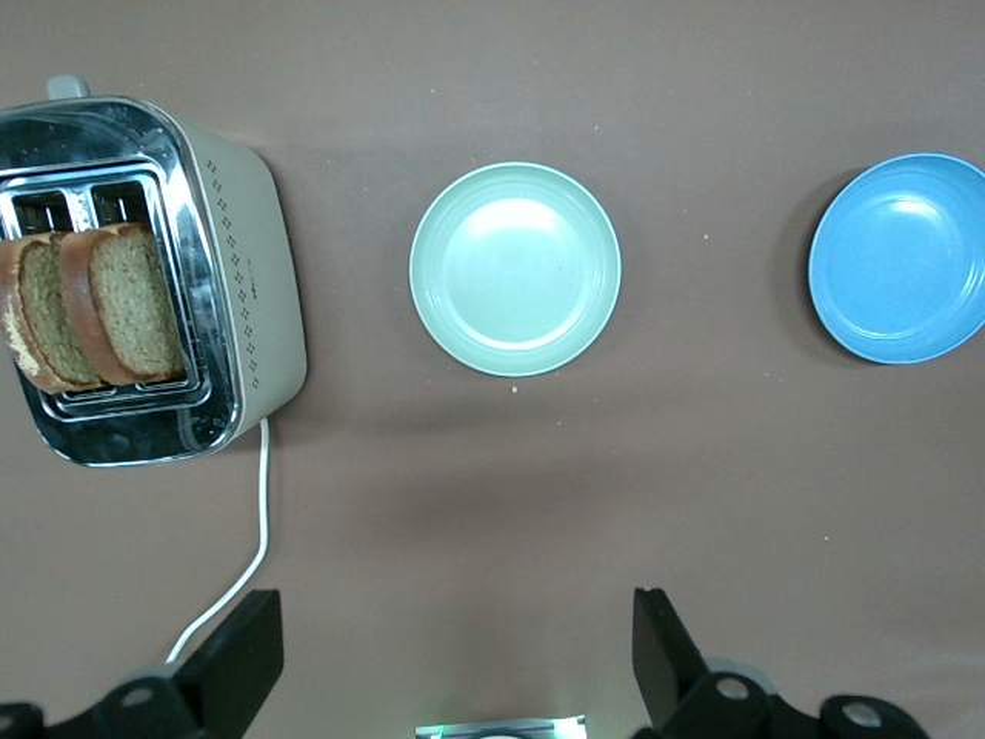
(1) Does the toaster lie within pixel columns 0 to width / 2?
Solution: yes
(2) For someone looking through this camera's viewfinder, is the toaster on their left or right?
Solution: left
